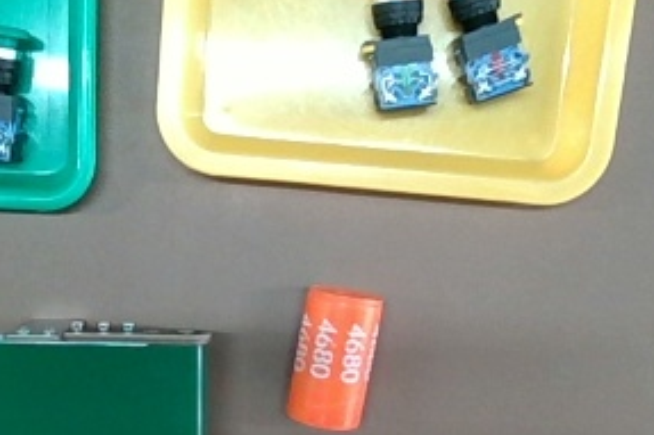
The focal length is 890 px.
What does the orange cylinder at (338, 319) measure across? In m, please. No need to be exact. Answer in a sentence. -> The estimated width of the orange cylinder at (338, 319) is 0.04 m.
